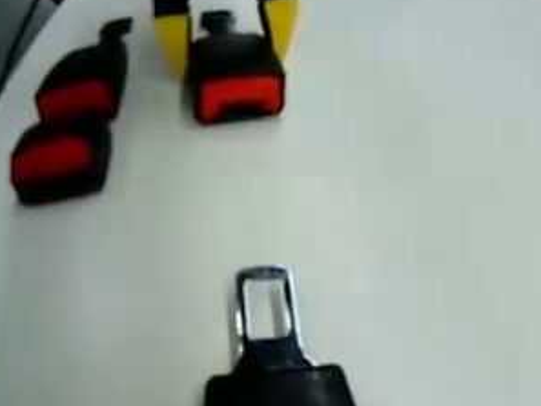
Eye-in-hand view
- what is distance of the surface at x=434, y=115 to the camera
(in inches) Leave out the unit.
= 9.1
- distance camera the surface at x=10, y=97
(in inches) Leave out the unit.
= 9.6
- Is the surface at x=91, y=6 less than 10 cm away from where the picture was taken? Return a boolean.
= False
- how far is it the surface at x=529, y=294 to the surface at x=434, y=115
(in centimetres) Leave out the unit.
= 12.8
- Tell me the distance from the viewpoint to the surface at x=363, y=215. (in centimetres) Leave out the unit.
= 17.8
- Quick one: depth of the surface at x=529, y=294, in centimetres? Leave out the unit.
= 15.6
